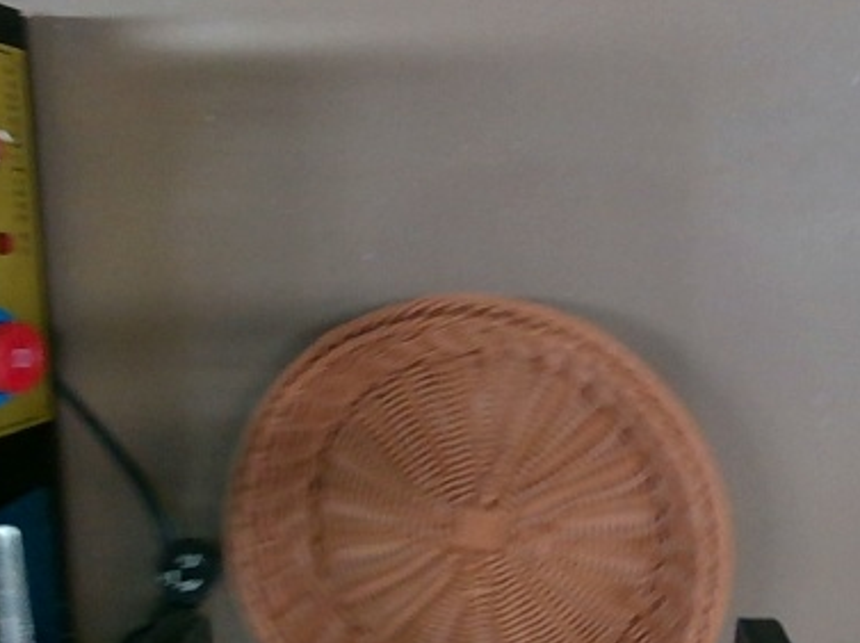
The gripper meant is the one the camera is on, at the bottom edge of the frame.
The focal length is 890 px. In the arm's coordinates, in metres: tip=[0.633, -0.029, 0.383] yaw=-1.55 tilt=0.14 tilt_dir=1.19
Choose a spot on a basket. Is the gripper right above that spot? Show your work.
Basket: pixel (482, 536)
Going straight down, the gripper lands at: (597, 374)
Gap right in the image ≈ -0.074 m
Gap up in the image ≈ -0.106 m
Image right, in the arm's axes = (cos(yaw), sin(yaw)) = (cos(-1.55), sin(-1.55)) = (0.021, -1.000)
Image up, in the arm's axes = (-sin(yaw), cos(yaw)) = (1.000, 0.021)
Move = gap right * image right + gap up * image up = -0.074 * (0.021, -1.000) + (-0.106) * (1.000, 0.021) = (-0.108, 0.072) m
New position = tip + move = (0.633, -0.029) + (-0.108, 0.072) = (0.525, 0.043) m
Length of the move = sqrt((-0.108)^2 + 0.072^2) = 0.130 m
Lined up (within 0.02 m)? 0.130 >= 0.02, so no
